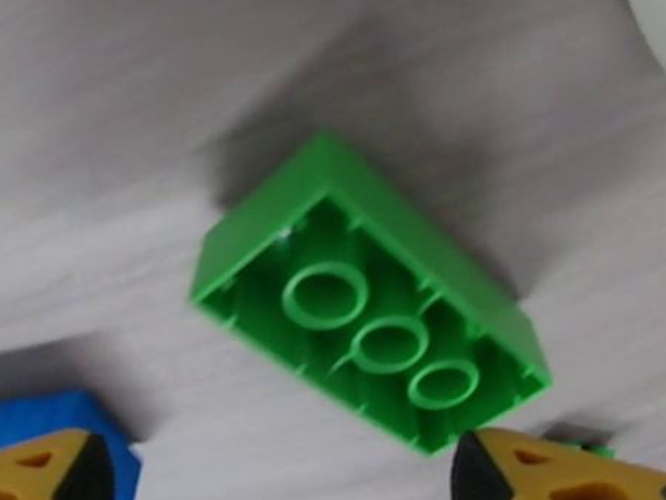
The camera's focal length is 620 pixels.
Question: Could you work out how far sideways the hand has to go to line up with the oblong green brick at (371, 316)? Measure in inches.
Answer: 0.4 in to the right

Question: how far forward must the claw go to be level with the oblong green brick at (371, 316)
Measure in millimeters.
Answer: about 17 mm

